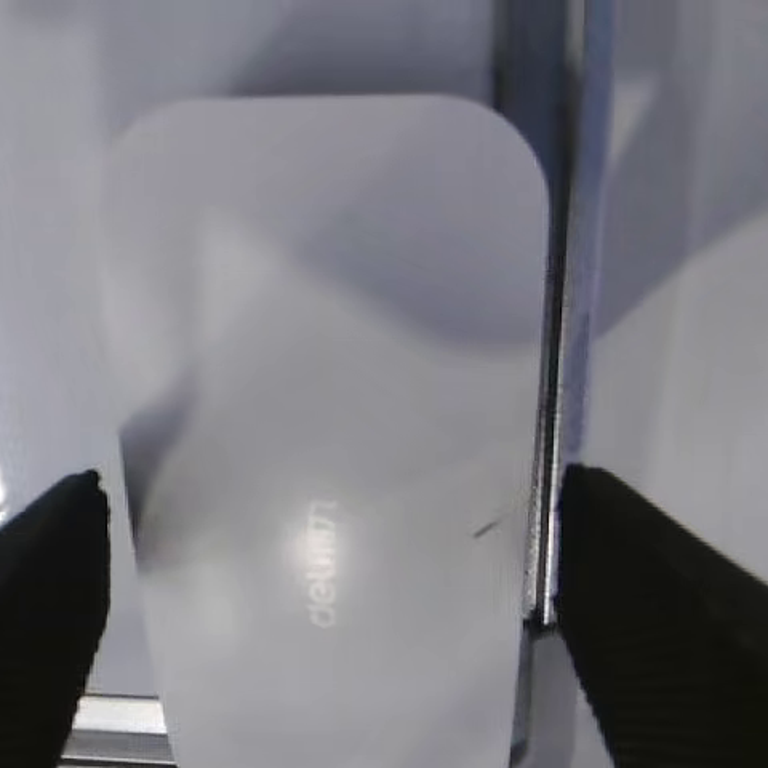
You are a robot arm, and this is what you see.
Could you estimate how far the large white dry-erase blackboard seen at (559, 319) is from the fingertips of the gripper? (in inches) The straight-line distance between the gripper tips and the large white dry-erase blackboard is 2 in.
Where along the depth axis is the white glossy plastic eraser, counting from the camera? (in inches) The z-distance from the camera to the white glossy plastic eraser is 4 in.
For the hand to aim right at the white glossy plastic eraser, up or down according to its camera? In the wrist camera frame, the gripper points at the white glossy plastic eraser by going up.
